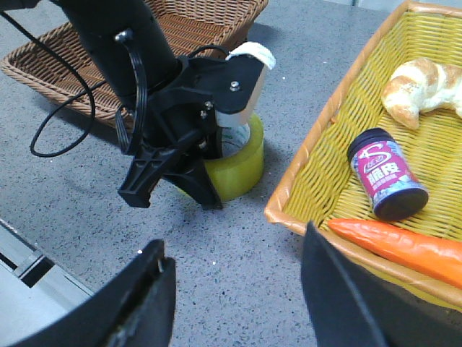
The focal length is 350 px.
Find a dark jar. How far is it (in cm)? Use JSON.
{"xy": [397, 194], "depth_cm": 30.2}
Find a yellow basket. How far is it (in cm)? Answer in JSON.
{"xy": [318, 189], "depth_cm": 33.2}
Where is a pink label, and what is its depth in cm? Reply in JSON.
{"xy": [379, 164], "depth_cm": 32.5}
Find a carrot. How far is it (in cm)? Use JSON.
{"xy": [432, 256], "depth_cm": 27.6}
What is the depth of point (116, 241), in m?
0.352
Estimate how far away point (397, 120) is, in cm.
40.9
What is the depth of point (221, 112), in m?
0.245
